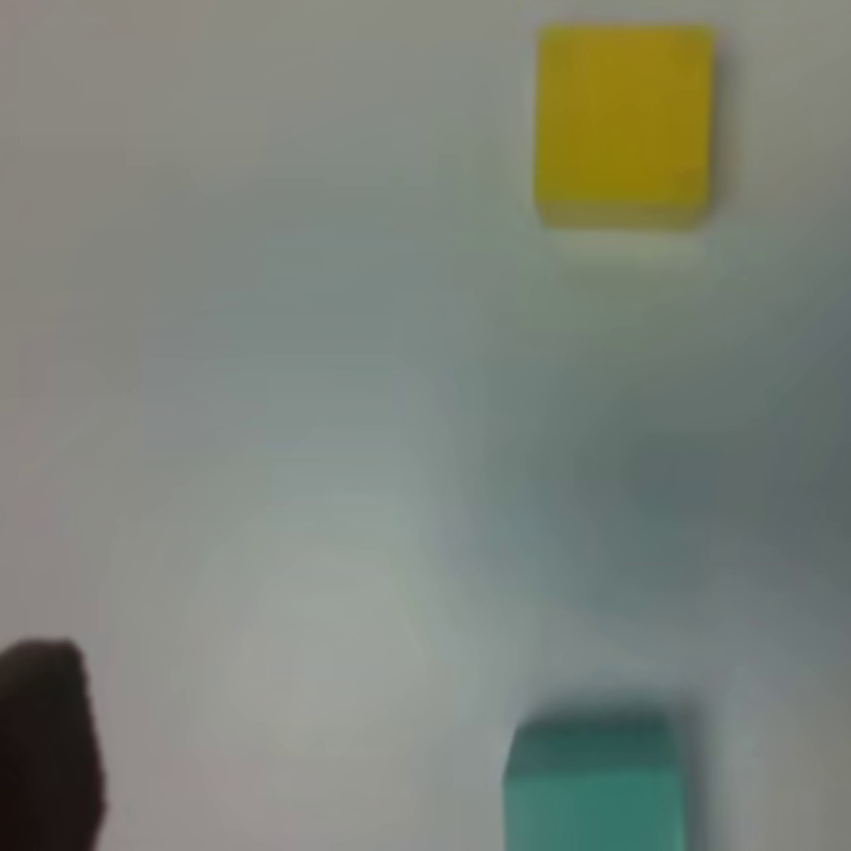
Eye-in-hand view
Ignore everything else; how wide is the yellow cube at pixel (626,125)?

About 4.1 centimeters.

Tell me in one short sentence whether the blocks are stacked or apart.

The blocks are apart, each sitting separately on the pale surface.

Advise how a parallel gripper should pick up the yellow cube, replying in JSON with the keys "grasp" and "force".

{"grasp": "come down from above and close the jaws on two opposite side faces", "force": "gentle but firm"}

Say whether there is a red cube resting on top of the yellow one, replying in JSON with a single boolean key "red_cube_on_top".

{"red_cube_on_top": false}

